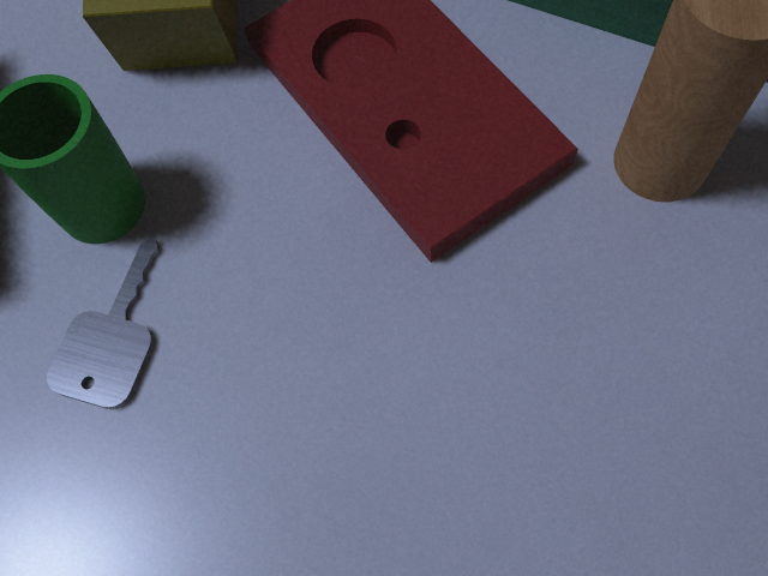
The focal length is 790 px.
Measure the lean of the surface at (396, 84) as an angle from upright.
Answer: approximately 90°
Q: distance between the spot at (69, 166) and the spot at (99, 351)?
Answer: approximately 5.7 centimeters
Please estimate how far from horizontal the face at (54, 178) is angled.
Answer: approximately 90°
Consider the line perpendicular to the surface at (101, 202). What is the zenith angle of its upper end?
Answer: approximately 88°
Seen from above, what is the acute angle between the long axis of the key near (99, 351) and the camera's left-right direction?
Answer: approximately 73°
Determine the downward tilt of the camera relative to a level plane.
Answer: approximately 67°
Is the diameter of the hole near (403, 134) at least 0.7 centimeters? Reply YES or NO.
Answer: YES
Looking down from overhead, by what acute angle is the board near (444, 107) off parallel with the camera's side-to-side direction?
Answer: approximately 54°
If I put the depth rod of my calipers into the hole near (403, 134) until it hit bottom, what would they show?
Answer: approximately 0.8 centimeters
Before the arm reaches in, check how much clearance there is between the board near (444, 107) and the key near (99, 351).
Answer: approximately 6.6 centimeters
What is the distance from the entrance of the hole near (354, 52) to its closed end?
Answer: approximately 0.7 centimeters
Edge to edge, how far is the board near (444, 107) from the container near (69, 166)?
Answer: approximately 6.0 centimeters
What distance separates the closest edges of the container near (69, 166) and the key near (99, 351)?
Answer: approximately 0.8 centimeters
